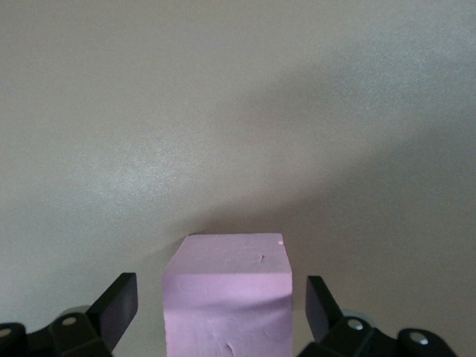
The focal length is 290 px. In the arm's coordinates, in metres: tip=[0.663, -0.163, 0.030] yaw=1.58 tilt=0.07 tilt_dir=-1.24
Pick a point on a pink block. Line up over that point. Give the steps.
Pink block: at (227, 282)
Going straight down, the gripper lands at: (222, 290)
Gap right in the image ≈ 0.007 m
Gap up in the image ≈ 0.017 m
Image right, in the arm's axes = (cos(yaw), sin(yaw)) = (cos(1.58), sin(1.58)) = (-0.009, 1.000)
Image up, in the arm's axes = (-sin(yaw), cos(yaw)) = (-1.000, -0.009)
Move = gap right × image right + gap up × image up = 0.007 × (-0.009, 1.000) + 0.017 × (-1.000, -0.009) = (-0.017, 0.007) m
New position = tip + move = (0.663, -0.163) + (-0.017, 0.007) = (0.646, -0.156) m
Length of the move = √((-0.017)² + 0.007²) = 0.018 m
Lined up already (within 0.02 m)? 0.018 < 0.02, so yes
